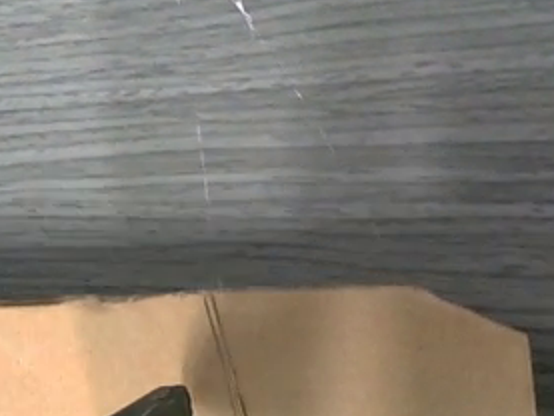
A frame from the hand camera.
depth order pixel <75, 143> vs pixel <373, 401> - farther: pixel <75, 143>
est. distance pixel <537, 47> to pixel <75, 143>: 10.3 cm
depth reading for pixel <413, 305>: 15.2 cm
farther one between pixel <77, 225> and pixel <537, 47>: pixel <77, 225>
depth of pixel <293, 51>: 15.4 cm
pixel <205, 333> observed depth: 17.5 cm
